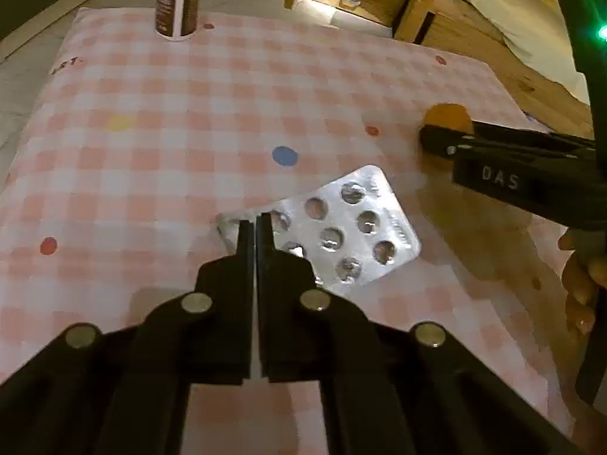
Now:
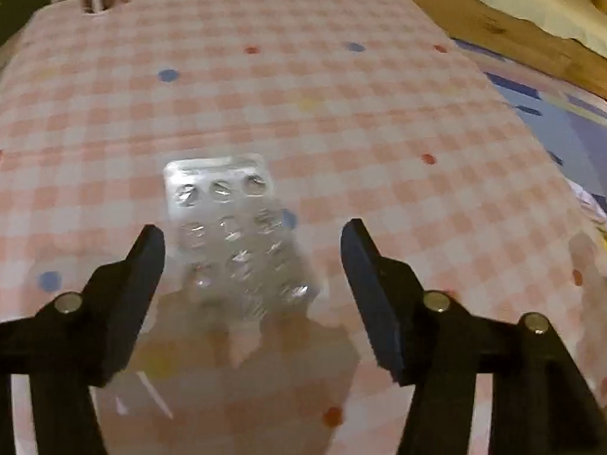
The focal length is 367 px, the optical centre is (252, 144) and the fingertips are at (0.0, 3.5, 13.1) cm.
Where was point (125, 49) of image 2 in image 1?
[221, 93]
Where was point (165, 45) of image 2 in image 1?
[270, 97]
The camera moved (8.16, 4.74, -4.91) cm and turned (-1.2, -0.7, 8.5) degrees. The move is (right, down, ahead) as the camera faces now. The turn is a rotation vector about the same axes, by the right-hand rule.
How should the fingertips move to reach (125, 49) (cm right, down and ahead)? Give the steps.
In image 1: (221, 93)
Lens distortion: too large to triangulate
Depth ≈ 27.3 cm
Right of the camera ≈ -10.1 cm
Down from the camera ≈ -7.5 cm
Offset = (right, down, depth) - fingertips = (-10.1, -7.5, 27.3) - (0.0, 3.5, 13.1) = (-10.1, -11.0, 14.2) cm
Between the fingers? no
